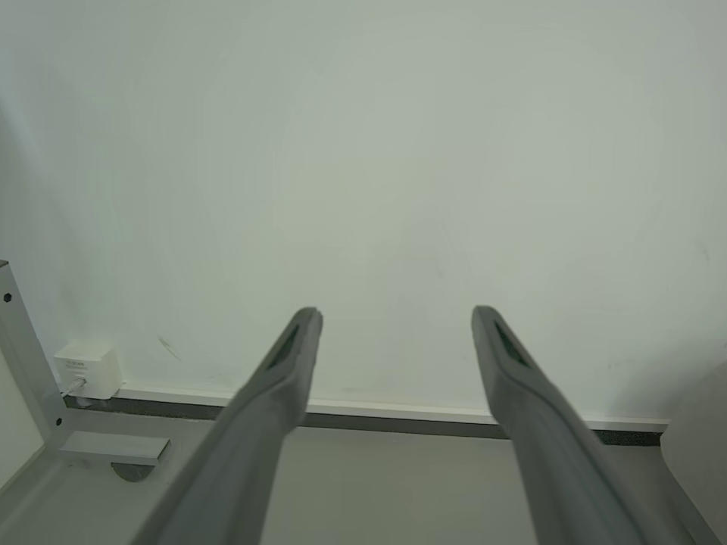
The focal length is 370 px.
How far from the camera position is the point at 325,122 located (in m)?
0.525

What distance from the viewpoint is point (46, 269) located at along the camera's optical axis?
0.646 meters

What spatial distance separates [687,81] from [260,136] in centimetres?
59.4

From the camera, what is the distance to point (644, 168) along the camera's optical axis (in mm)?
513

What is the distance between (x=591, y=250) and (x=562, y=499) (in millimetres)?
616

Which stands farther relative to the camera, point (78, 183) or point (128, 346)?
point (128, 346)

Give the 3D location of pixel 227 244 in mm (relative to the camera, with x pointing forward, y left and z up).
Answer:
(606, 217, 44)

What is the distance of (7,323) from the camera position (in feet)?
1.648

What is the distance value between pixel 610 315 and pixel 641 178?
0.235 metres

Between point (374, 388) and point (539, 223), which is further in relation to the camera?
point (374, 388)

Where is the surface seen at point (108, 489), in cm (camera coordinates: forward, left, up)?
(60.6, 42.8, -36.4)

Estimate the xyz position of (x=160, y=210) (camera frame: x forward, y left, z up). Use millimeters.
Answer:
(592, 316, 96)

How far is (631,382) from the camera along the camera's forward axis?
66.3 cm

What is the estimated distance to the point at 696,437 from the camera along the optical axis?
50.5cm

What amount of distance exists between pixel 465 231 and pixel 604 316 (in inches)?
11.89

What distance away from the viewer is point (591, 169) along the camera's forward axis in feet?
1.708

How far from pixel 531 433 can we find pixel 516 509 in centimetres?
68.5

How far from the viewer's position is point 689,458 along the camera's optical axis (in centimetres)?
51.0

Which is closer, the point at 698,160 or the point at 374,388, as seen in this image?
the point at 698,160

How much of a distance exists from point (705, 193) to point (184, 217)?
2.645 ft

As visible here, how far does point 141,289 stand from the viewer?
0.649 meters
